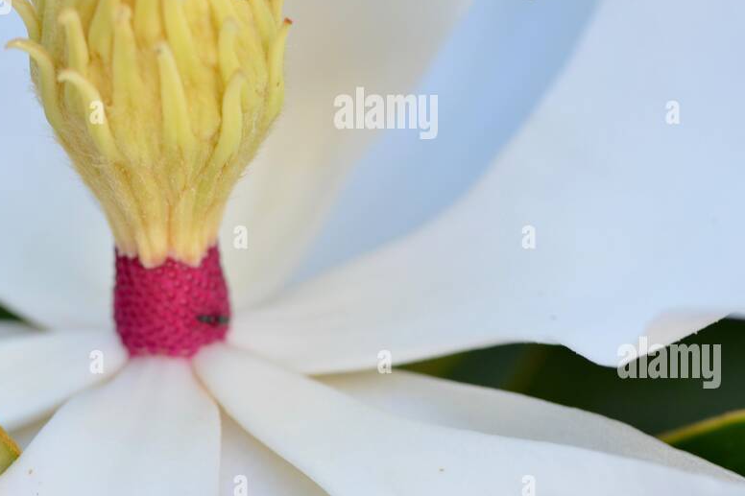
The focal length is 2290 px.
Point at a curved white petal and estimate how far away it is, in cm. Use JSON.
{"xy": [478, 466], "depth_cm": 23.5}
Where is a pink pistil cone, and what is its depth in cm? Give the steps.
Pixel: (170, 305)
Opposite edges: (112, 312), (228, 299)
Apparent size = sqrt((228 - 112)^2 + (312 - 299)^2) = 117 px
Physical size ≈ 1.3 cm
Depth = focal length * physical size / apparent size = 2290 * 1.3 / 117 = 25.4 cm
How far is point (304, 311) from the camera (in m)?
0.27
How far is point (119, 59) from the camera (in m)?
0.24
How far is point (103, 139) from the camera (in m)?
0.25
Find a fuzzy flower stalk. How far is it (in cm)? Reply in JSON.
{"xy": [159, 73], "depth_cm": 24.4}
